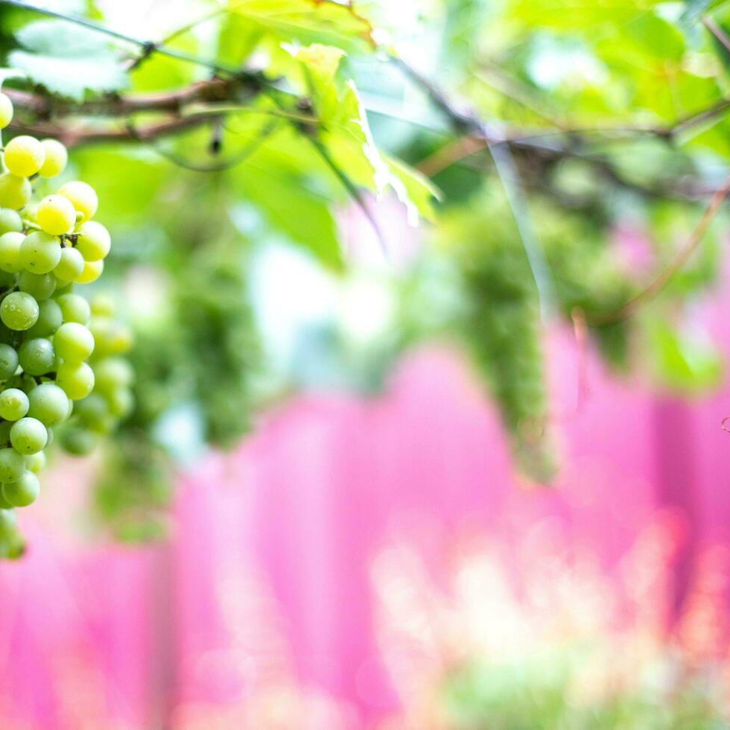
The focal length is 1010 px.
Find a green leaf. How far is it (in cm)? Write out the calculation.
Pixel: (68, 59)
Endpoints: (16, 39), (129, 78)
Size in pixels = √((129 - 16)² + (78 - 39)²) = 120 px
True size ≈ 5.5 cm
Depth = focal length × true size / size in pixels = 1010 × 5.5 / 120 = 46.3 cm
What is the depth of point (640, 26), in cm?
54.3
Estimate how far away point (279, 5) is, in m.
0.437
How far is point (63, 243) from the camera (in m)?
0.385
